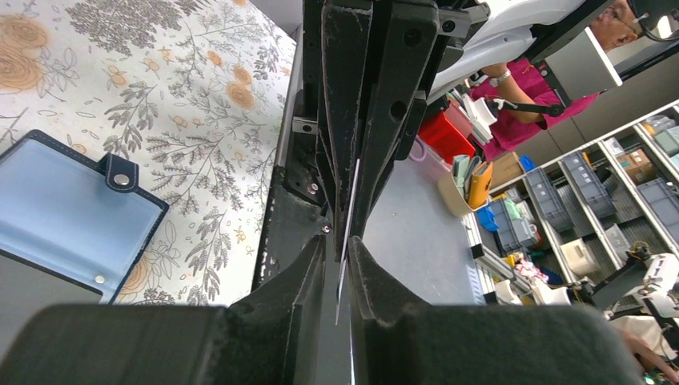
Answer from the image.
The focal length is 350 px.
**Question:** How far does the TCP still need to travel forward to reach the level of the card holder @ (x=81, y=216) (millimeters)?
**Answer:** 57 mm

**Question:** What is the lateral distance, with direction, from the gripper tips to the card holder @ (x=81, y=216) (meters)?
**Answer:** left 0.176 m

